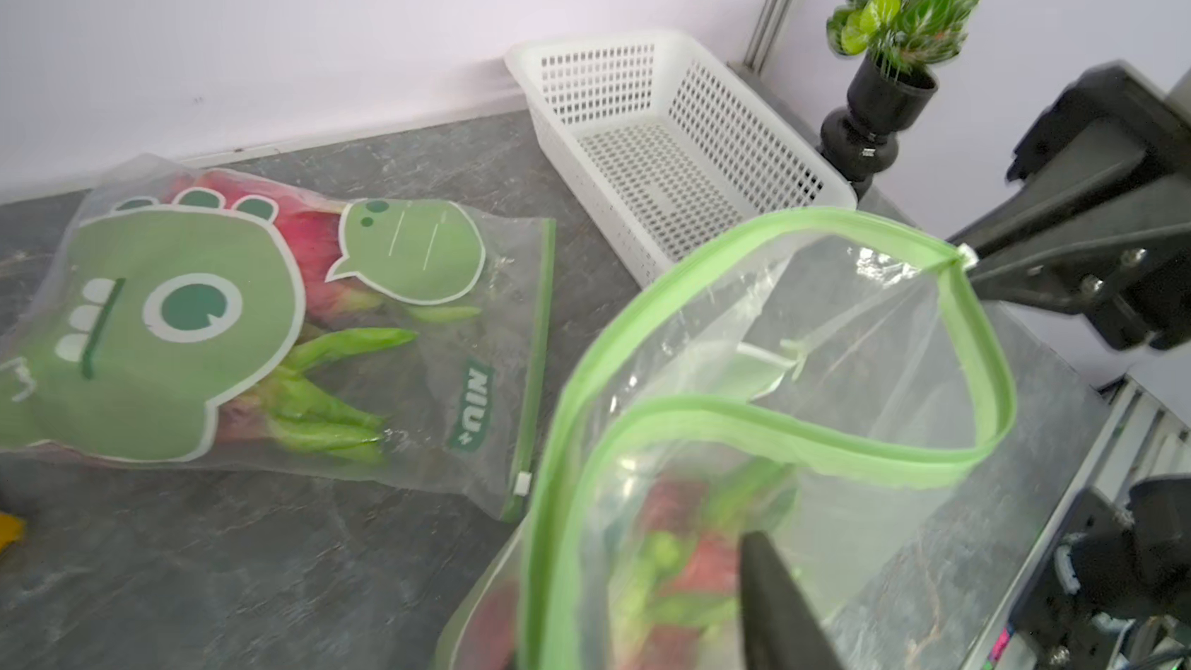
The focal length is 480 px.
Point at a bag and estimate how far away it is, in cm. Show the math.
Location: (252, 322)
Edge pixels: (248, 467), (282, 184)
Size in pixels = √((282 − 248)² + (467 − 184)²) = 285 px
Real size ≈ 18.6 cm
Distance = focal length × real size / size in pixels = 480 × 18.6 / 285 = 31.3 cm
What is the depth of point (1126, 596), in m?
0.371
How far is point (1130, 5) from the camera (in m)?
0.509
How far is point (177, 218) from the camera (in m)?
0.314
